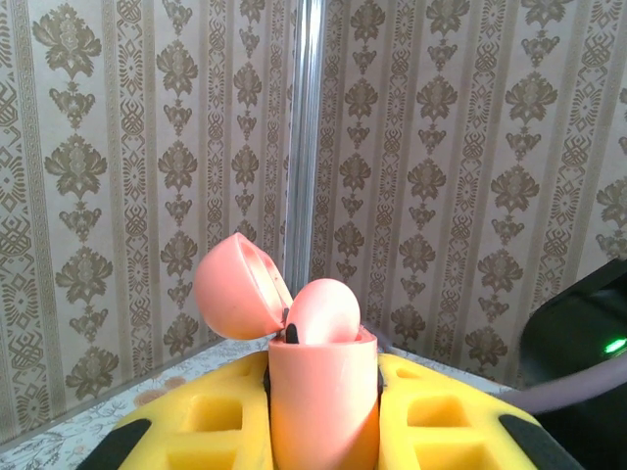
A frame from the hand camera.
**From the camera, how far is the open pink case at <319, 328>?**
Looks like 7.3 cm.

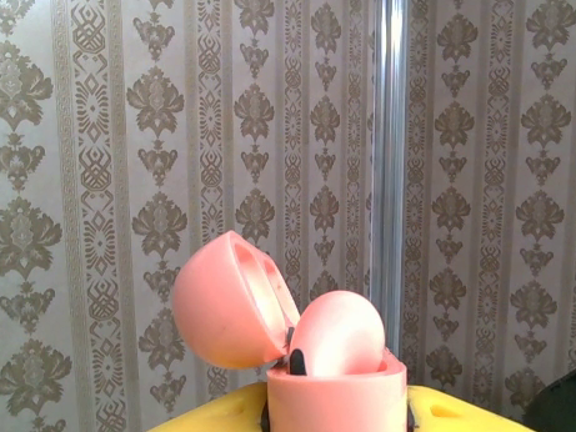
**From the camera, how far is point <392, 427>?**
Looks like 6.6 cm.

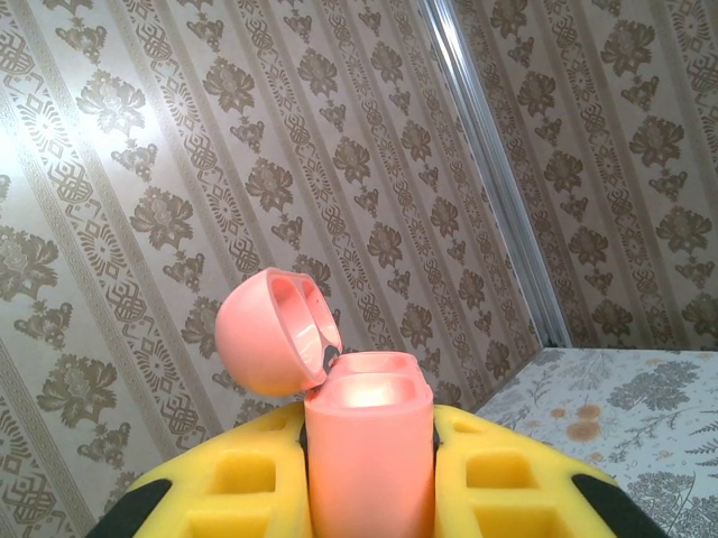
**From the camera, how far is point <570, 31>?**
Looks like 64.1 cm.

